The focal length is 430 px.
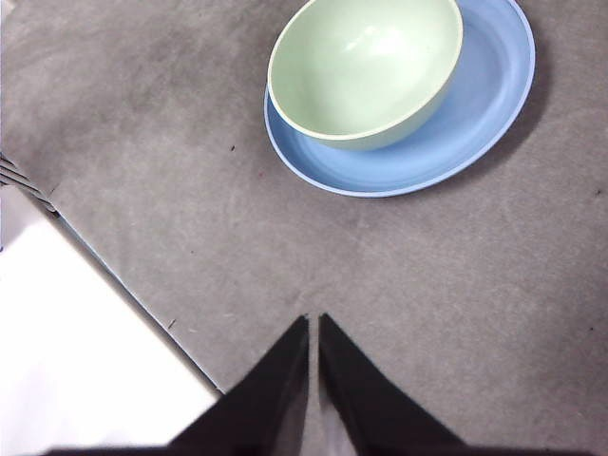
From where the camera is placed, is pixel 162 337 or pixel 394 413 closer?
pixel 394 413

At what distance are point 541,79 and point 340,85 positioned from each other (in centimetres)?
14.6

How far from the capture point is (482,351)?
0.842 ft

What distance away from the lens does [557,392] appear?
23.7 centimetres

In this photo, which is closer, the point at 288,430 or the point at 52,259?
the point at 288,430

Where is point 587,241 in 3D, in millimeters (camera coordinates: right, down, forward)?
(163, 9, 255)

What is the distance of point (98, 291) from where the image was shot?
0.377 metres

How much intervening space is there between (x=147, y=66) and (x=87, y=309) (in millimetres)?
258

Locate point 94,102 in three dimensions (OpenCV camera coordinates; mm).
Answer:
(-237, -136, 471)

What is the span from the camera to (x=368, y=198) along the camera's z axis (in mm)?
318

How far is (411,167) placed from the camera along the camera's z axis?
31.0 cm

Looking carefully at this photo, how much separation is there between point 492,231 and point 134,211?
0.304 metres

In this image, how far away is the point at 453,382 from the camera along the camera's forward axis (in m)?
0.257

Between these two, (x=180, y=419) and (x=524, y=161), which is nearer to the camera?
(x=524, y=161)

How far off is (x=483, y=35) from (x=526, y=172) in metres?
0.117

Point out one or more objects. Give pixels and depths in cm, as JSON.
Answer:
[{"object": "bowl", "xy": [363, 69], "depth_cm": 35.2}, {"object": "plate", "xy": [484, 105], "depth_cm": 30.0}]

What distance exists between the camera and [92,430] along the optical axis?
331 millimetres

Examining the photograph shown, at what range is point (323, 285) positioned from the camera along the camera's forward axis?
0.307m
